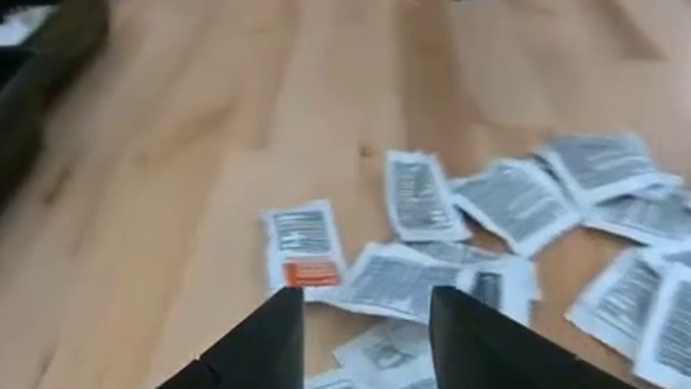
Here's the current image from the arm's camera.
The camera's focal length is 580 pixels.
[request] Which is at a greater distance from the camera, the spot at (393,365) or the spot at (496,190)?
[reply] spot at (496,190)
[request] Between the spot at (265,194) and the spot at (219,75), which is further from where the shot was taken?
[reply] spot at (219,75)
[request] Ranking the spot at (425,43) and the spot at (210,119) by distance from the camera, which comes out farther?
[reply] spot at (425,43)
[request] Depth estimate for the spot at (219,178), please. Report lengths in metres. A rough figure will do.
[reply] 0.29
[request] How far apart, point to point, are the spot at (219,178) and the spot at (425,43)? Report lengths in metres. A rough figure will do.
[reply] 0.19
